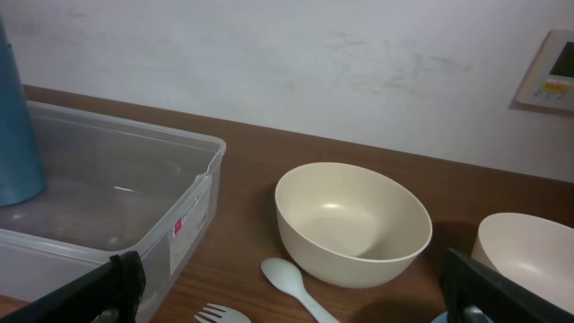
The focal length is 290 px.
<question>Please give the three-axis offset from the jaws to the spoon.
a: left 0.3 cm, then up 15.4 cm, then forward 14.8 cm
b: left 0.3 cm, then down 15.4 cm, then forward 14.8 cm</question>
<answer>b</answer>
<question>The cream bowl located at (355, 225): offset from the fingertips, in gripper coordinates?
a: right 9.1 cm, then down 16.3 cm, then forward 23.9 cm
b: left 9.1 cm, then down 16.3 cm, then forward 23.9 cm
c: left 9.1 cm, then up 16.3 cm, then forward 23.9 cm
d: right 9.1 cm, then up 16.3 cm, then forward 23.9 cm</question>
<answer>a</answer>
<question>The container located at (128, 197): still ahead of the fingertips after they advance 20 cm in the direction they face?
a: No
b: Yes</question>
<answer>b</answer>
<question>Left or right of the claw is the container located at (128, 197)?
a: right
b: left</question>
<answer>b</answer>
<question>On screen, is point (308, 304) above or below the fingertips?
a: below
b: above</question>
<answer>a</answer>
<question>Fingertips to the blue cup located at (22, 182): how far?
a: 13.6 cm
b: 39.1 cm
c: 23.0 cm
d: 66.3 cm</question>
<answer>b</answer>
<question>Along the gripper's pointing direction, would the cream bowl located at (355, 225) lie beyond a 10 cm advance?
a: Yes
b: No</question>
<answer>a</answer>
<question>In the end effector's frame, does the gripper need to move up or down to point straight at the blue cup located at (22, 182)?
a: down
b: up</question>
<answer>a</answer>
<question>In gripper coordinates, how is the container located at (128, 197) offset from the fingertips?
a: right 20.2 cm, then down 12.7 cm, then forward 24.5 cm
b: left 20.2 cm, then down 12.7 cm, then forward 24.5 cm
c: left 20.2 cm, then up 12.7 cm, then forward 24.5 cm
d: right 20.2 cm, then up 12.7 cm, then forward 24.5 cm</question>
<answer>b</answer>
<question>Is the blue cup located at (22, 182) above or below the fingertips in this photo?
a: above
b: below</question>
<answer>a</answer>
